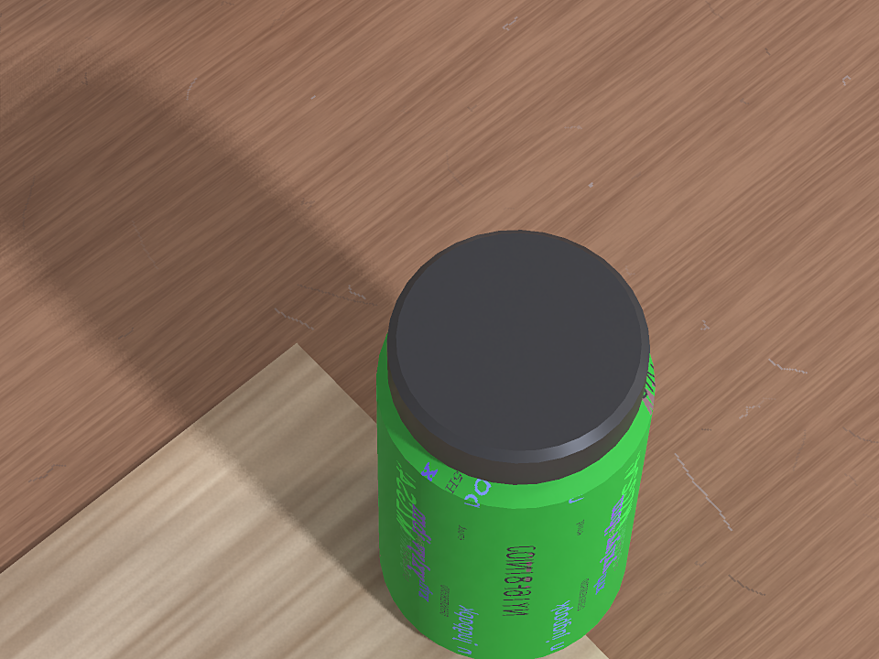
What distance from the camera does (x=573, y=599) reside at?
0.694 meters

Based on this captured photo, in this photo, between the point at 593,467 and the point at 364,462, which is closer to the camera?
the point at 593,467

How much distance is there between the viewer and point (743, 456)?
2.473 ft

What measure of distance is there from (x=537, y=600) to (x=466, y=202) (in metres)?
0.143

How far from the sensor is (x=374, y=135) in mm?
798

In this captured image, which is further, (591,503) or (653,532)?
(653,532)

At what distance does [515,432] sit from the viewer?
623mm

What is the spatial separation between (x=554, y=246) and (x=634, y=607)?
128 millimetres

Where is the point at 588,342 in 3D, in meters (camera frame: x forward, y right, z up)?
(0.634, 0.032, -0.003)

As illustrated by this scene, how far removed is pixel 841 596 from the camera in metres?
0.736

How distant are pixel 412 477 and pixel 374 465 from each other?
0.104 metres

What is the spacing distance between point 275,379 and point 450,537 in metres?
0.116

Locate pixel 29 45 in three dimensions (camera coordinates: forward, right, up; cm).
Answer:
(81.0, -11.4, 7.9)

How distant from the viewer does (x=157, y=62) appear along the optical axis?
0.808 metres

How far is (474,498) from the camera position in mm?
637

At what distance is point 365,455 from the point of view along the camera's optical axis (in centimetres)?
75.1

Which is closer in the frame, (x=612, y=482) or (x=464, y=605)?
(x=612, y=482)
